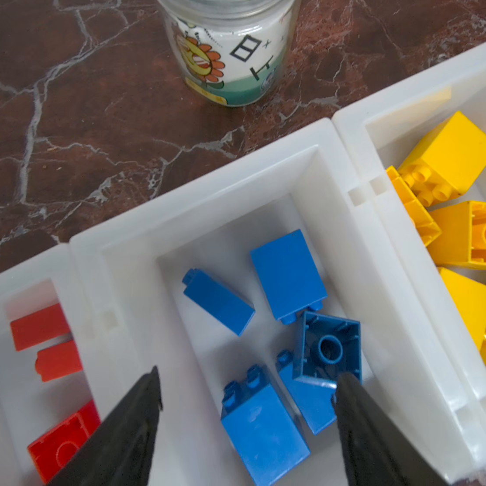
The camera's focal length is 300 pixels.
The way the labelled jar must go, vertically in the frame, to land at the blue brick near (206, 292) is down.
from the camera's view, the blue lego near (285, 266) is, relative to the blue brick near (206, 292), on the right.
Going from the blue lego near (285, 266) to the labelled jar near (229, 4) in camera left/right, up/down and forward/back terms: 1.1 inches to the left, 4.5 inches up and 1.3 inches back.
